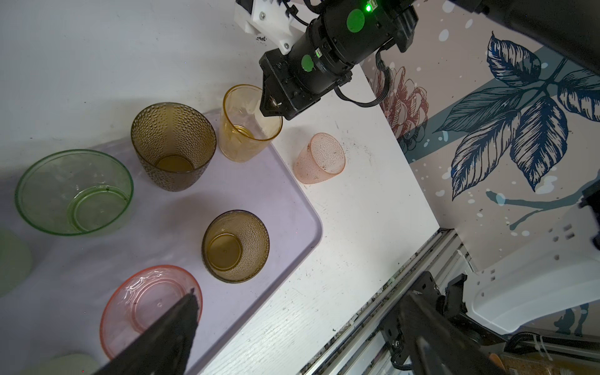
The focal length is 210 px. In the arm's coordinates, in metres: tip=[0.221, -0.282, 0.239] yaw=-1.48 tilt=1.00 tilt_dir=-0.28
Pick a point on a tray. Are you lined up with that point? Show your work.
Tray: pixel (51, 310)
Spot straight below the gripper: (209, 293)
Gap right in the picture ≈ -0.143 m
Gap up in the picture ≈ -0.012 m
Picture right, in the arm's axes = (cos(yaw), sin(yaw)) = (cos(-1.48), sin(-1.48)) = (0.091, -0.996)
Picture up, in the arm's axes = (-sin(yaw), cos(yaw)) = (0.996, 0.091)
Move = gap right * picture right + gap up * picture up = -0.143 * (0.091, -0.996) + (-0.012) * (0.996, 0.091) = (-0.025, 0.141) m
New position = tip + move = (0.221, -0.282) + (-0.025, 0.141) = (0.196, -0.141) m
Length of the move = sqrt((-0.025)^2 + 0.141^2) = 0.143 m
Lined up (within 0.02 m)? 0.143 >= 0.02, so no
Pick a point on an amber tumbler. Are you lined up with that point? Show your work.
Amber tumbler: pixel (173, 137)
Spot straight below the gripper: (209, 293)
Gap right in the picture ≈ -0.079 m
Gap up in the picture ≈ 0.171 m
Picture right, in the arm's axes = (cos(yaw), sin(yaw)) = (cos(-1.48), sin(-1.48)) = (0.091, -0.996)
Picture up, in the arm's axes = (-sin(yaw), cos(yaw)) = (0.996, 0.091)
Move = gap right * picture right + gap up * picture up = -0.079 * (0.091, -0.996) + 0.171 * (0.996, 0.091) = (0.163, 0.094) m
New position = tip + move = (0.221, -0.282) + (0.163, 0.094) = (0.384, -0.188) m
Length of the move = sqrt(0.163^2 + 0.094^2) = 0.188 m
Lined up (within 0.02 m)? 0.188 >= 0.02, so no
